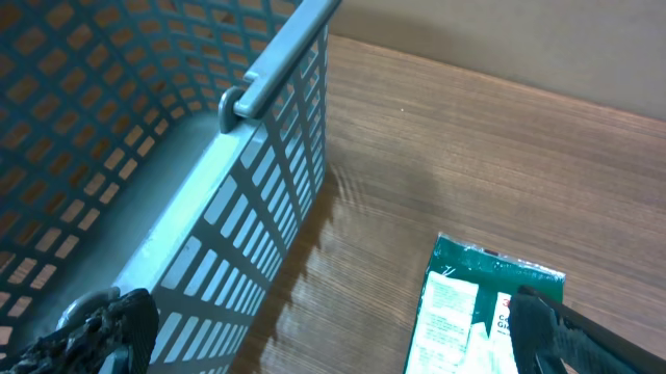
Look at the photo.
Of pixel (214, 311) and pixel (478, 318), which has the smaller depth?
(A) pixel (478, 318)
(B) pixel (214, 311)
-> B
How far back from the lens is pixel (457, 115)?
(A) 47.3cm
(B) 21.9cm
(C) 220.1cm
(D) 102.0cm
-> A
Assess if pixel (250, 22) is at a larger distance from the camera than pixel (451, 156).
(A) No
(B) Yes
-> A
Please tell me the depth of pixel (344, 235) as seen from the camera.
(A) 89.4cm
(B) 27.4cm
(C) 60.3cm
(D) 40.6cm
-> D
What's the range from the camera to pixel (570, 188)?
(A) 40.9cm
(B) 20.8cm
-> A
